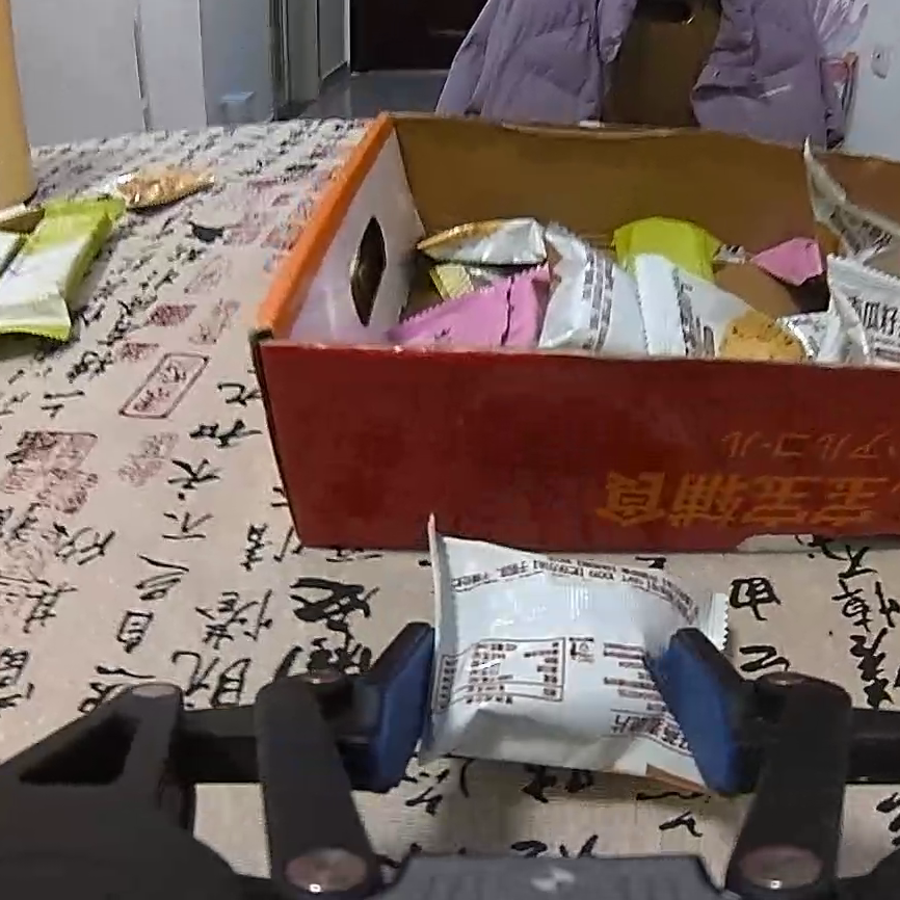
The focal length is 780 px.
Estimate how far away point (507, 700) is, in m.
0.144
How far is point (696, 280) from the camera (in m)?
0.236
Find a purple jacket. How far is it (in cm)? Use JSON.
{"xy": [537, 54], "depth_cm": 104.5}
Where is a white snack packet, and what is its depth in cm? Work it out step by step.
Location: (549, 644)
Endpoints: (558, 766), (580, 562)
Apparent span = sqrt((580 - 558)^2 + (766 - 562)^2) = 205 px
Physical span ≈ 4.3 cm
Distance = focal length * physical span / apparent span = 780 * 4.3 / 205 = 16.4 cm
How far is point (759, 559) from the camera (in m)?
0.232
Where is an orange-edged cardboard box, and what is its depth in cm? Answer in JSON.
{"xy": [520, 448], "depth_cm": 19.9}
